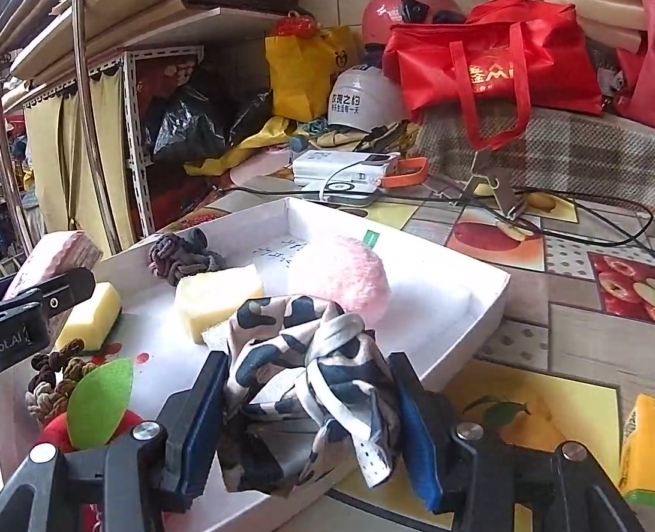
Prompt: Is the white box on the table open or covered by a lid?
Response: The white box is open, with no lid covering it.

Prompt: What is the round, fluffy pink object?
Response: It appears to be a soft pom-pom or fluffy ball.

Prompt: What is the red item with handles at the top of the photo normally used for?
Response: Carrying belongings or shopping.

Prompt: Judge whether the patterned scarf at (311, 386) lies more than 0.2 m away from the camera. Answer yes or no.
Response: no

